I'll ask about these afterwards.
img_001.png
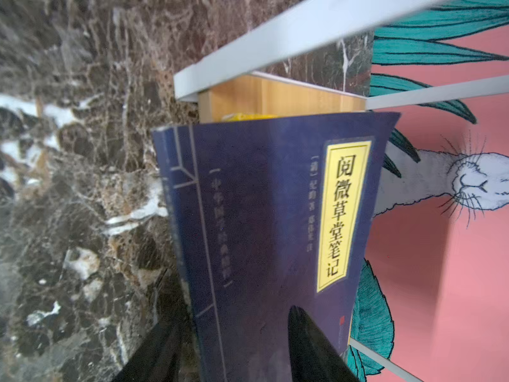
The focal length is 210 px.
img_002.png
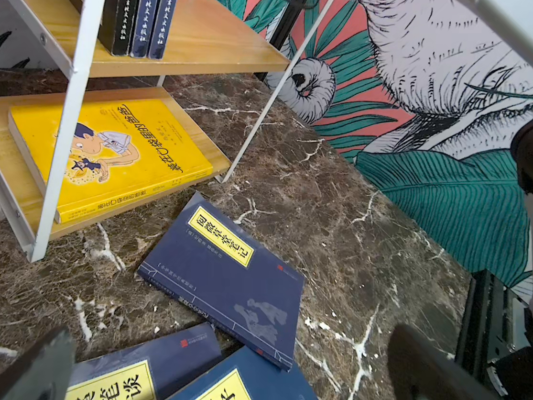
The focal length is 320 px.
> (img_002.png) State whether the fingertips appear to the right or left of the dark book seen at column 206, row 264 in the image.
Right
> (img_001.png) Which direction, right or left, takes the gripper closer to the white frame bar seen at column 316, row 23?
Right
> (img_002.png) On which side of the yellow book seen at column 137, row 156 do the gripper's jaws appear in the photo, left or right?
Right
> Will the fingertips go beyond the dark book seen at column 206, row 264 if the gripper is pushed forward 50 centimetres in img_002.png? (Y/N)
Y
